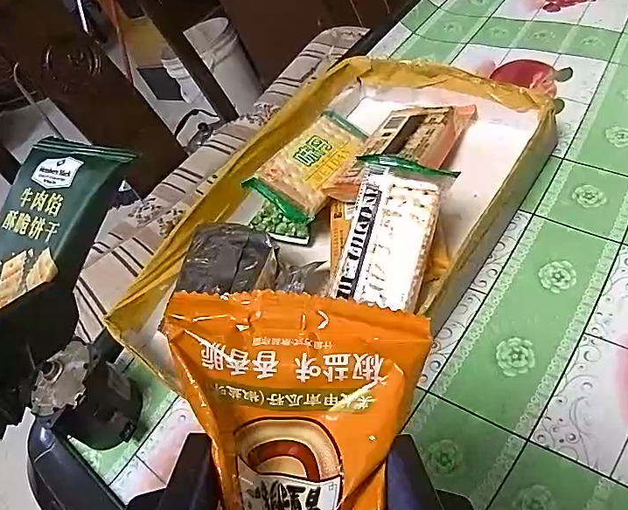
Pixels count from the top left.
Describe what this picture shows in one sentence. A gripper holds an orange snack packet in front of a shallow tray of other packaged snacks on a table with a green and white patterned cover.
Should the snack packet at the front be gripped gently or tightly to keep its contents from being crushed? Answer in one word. Gently
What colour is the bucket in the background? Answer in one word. White
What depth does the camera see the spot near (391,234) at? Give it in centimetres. 29 cm
